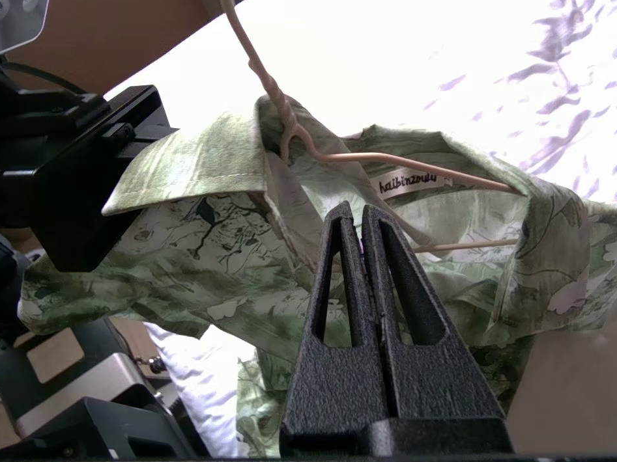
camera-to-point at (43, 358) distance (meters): 0.59
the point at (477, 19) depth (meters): 0.65
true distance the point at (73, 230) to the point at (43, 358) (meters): 0.50
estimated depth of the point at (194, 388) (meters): 0.56
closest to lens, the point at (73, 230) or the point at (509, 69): point at (73, 230)
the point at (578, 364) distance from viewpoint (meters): 0.45
